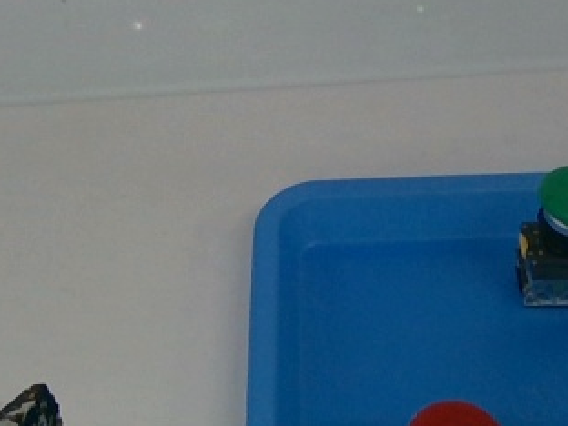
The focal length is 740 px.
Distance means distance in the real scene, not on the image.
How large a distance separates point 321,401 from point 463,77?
0.917 feet

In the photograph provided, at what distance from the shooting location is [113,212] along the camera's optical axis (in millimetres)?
456

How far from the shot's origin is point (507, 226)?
414 millimetres

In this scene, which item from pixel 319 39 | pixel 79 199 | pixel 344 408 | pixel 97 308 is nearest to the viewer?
pixel 344 408

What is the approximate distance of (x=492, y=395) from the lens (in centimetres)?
35.3

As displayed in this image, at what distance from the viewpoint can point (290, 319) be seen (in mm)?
374

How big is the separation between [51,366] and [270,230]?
134 mm

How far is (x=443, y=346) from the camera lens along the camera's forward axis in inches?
14.69

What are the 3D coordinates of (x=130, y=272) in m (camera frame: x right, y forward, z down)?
(-0.088, 0.422, 0.034)

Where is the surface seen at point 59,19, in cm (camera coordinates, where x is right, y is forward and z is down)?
(-15.6, 52.1, -13.4)

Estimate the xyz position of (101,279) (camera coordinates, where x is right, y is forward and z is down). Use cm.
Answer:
(-10.4, 42.0, 3.8)

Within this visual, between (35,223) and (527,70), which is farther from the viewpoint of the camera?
(527,70)

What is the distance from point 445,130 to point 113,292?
0.239m

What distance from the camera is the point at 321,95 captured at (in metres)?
0.525

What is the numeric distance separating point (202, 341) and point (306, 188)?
0.336ft

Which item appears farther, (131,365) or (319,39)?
(319,39)

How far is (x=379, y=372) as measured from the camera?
36.5 cm

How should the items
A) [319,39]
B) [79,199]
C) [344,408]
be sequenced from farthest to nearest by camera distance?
[319,39], [79,199], [344,408]

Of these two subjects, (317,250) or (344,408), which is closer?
(344,408)

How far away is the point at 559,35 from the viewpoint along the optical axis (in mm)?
528

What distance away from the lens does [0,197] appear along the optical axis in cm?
47.2

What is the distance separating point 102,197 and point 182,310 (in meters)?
0.108

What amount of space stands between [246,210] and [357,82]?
14.6 centimetres
